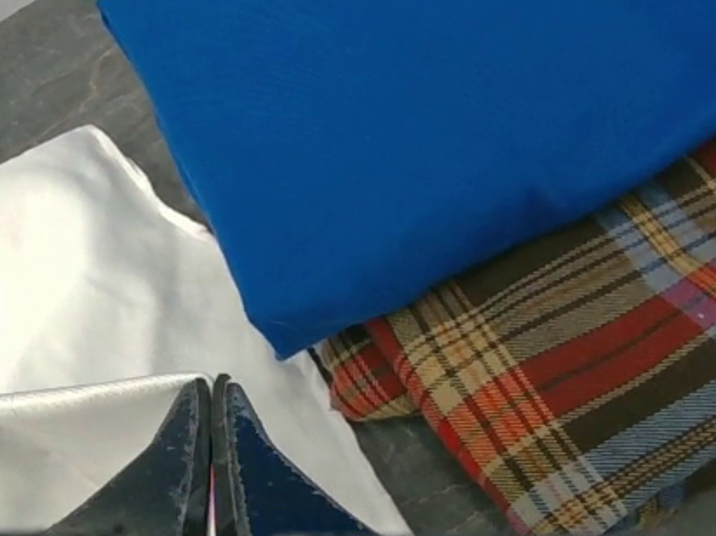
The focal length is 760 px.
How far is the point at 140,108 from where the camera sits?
431mm

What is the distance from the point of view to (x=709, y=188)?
238 millimetres

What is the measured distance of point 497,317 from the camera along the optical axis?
219mm

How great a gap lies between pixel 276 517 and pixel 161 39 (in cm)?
25.7

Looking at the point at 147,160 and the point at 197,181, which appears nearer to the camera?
the point at 197,181

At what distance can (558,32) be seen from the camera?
0.795 feet

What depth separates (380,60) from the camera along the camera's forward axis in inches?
9.94

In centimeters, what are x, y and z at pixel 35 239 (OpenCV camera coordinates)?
(-15.0, -1.4, 33.4)

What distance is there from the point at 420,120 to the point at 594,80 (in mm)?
48

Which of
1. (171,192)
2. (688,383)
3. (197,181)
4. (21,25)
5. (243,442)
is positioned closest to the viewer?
(243,442)

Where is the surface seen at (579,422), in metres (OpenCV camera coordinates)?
(0.054, 0.039, 0.198)

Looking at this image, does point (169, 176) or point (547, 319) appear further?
point (169, 176)

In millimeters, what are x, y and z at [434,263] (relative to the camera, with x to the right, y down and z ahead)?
(20, -1, 218)

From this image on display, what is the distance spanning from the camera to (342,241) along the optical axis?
0.21 m

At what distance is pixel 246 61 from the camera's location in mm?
272

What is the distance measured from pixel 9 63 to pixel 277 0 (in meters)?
0.32

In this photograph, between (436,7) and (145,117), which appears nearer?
(436,7)

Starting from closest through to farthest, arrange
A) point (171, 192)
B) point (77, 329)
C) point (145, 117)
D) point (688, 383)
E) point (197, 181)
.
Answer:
point (688, 383) → point (197, 181) → point (77, 329) → point (171, 192) → point (145, 117)

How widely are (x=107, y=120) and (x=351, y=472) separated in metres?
0.28

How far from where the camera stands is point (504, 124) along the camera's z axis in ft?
0.74

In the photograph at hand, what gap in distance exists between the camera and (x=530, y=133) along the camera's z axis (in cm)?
22.3

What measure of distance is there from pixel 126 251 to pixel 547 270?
189 millimetres

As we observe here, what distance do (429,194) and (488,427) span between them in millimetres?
65
